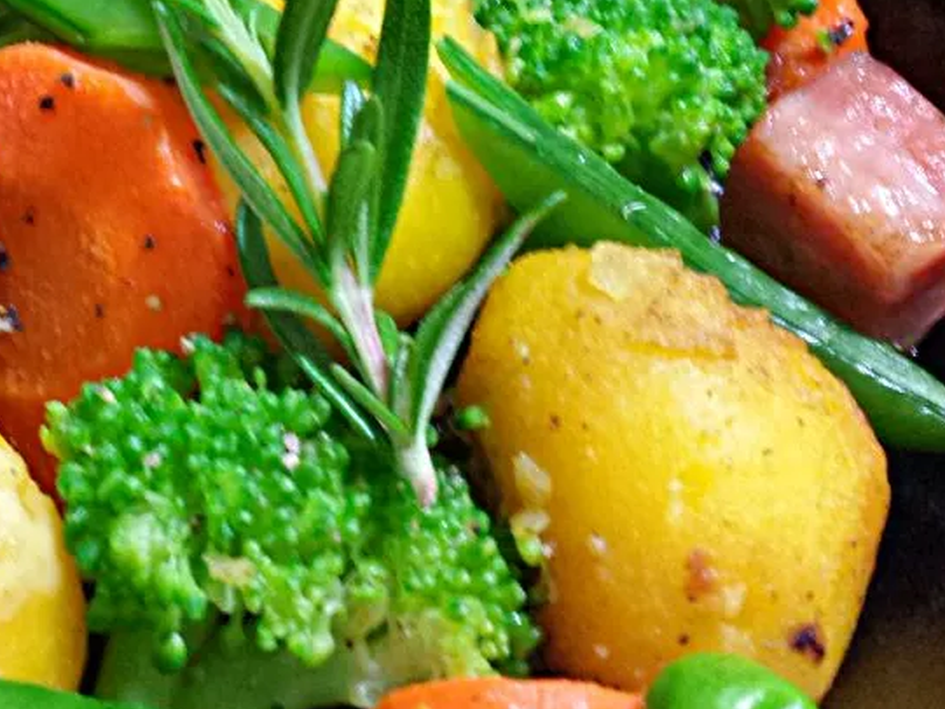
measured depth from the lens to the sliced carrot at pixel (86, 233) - 240 mm.
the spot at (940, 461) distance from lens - 240 mm.
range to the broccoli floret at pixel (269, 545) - 222 mm.
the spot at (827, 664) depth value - 226 mm.
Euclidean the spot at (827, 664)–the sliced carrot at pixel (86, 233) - 66 mm.
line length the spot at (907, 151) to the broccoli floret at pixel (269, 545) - 68 mm.
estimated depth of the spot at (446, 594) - 222 mm.
